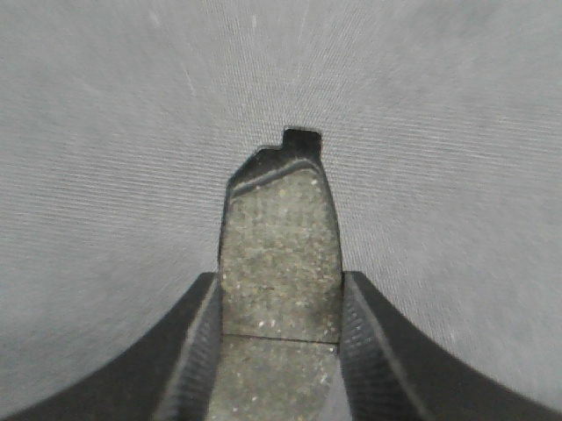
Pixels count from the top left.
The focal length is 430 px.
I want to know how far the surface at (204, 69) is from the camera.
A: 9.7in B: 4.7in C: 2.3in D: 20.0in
A
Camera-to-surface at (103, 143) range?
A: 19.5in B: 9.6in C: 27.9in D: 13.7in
B
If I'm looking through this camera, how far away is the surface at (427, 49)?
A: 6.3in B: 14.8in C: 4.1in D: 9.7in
D
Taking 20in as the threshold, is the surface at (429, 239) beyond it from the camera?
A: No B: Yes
A
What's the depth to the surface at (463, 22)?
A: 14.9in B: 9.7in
B
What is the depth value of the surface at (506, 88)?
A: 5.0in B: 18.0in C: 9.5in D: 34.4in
C
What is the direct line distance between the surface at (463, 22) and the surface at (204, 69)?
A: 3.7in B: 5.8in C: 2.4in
B
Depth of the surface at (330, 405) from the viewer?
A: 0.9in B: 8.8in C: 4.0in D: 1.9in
B
